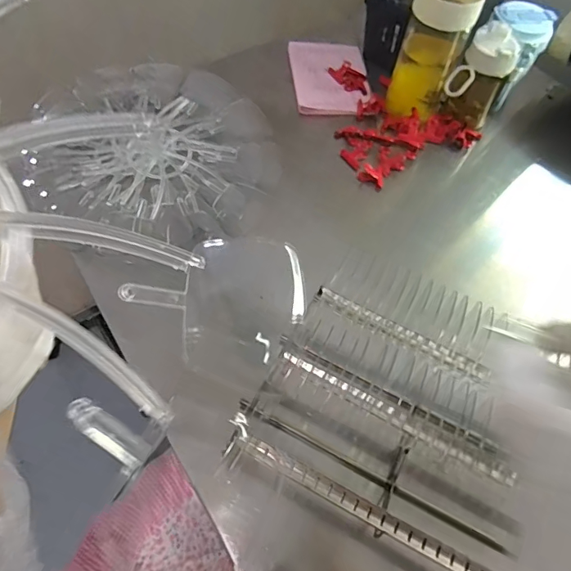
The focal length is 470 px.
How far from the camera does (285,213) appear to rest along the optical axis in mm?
657

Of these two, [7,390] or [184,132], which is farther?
[184,132]

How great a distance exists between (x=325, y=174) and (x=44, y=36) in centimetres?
78.2

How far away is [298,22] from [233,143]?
1172 millimetres

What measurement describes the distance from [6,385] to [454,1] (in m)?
0.678

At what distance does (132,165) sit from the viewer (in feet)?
2.029

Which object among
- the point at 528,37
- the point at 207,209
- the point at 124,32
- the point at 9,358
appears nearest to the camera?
the point at 9,358

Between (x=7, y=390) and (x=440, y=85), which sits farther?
(x=440, y=85)

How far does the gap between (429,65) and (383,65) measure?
150 millimetres

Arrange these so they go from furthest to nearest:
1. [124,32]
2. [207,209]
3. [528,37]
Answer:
[124,32], [528,37], [207,209]

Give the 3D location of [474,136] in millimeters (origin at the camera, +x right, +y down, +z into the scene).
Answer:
(293, -232, 730)

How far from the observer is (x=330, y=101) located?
2.476ft

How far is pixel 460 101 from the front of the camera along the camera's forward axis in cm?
73.7

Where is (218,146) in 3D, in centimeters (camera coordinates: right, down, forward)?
(-9.4, -19.3, 65.6)

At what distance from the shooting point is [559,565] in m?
0.151

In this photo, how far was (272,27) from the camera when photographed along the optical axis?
1.576m

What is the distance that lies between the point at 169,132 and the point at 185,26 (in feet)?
3.117

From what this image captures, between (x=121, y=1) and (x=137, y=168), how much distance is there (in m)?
0.907

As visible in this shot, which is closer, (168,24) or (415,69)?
(415,69)

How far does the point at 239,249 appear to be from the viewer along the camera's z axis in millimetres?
641

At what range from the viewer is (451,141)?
0.728 m

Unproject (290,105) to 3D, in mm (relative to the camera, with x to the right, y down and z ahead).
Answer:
(9, -292, 761)

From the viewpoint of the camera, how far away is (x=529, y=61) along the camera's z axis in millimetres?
698
